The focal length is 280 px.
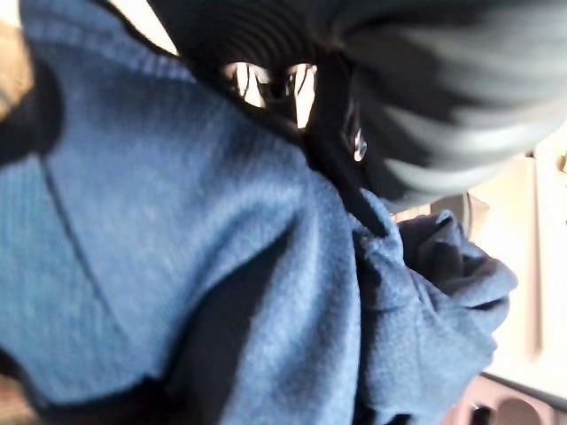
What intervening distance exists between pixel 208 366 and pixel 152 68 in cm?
6.7

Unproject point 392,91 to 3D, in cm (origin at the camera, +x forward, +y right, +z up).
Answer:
(6.5, 2.4, 3.2)

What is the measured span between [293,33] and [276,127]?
0.03m

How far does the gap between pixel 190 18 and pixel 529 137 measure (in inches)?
4.39

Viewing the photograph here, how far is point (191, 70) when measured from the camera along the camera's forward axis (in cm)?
6.5

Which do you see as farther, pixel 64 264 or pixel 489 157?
pixel 489 157

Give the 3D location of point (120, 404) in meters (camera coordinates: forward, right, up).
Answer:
(0.063, -0.038, -0.040)

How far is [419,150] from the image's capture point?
0.242 feet

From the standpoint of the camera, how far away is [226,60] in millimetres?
114

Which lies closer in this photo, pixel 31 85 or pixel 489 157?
pixel 31 85

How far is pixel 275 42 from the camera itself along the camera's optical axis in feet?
0.32

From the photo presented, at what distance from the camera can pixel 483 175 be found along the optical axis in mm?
82

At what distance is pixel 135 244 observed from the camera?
0.06 m

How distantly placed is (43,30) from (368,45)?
64mm

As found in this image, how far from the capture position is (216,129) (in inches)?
2.47

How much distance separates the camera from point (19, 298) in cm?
5.8

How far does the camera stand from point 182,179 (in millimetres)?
59

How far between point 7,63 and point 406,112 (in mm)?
116

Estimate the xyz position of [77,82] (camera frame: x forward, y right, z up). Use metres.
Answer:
(0.053, -0.041, 0.028)

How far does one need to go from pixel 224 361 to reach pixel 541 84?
0.276ft
